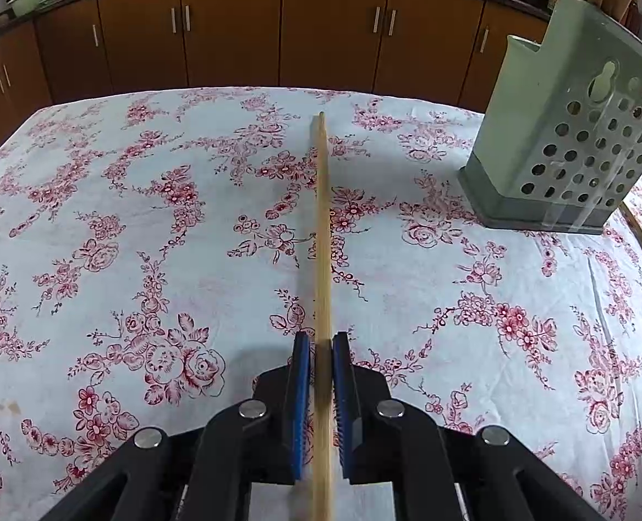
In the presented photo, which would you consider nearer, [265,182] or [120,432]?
[120,432]

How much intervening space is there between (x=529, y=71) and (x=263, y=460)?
0.194 m

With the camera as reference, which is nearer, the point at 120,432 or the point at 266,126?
the point at 120,432

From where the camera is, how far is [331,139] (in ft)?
0.740

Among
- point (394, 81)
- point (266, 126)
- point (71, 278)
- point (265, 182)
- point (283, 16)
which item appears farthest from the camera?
point (394, 81)

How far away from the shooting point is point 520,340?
14.0 centimetres

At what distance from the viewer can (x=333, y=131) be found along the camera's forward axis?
0.233 meters

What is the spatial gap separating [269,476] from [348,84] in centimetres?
139.5

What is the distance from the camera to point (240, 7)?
0.959 metres

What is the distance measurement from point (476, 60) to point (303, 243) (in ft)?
4.544

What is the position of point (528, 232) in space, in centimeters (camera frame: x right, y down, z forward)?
(13.4, -1.8, 19.0)

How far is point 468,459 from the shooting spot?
0.064 metres

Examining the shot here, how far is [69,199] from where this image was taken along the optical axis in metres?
0.174

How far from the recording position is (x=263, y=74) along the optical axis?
118.6cm

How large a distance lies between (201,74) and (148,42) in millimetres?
277

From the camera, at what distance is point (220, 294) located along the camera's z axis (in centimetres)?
14.4

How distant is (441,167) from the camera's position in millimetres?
221

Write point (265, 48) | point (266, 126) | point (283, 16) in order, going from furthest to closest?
point (265, 48)
point (283, 16)
point (266, 126)

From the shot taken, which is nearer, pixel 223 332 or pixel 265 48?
pixel 223 332

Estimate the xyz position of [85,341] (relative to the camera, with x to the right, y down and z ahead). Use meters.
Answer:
(-0.103, 0.035, 0.120)

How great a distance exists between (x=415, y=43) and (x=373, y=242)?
1.267 m

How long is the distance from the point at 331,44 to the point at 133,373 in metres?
1.305

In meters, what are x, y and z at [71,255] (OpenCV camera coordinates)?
(-0.135, -0.003, 0.147)
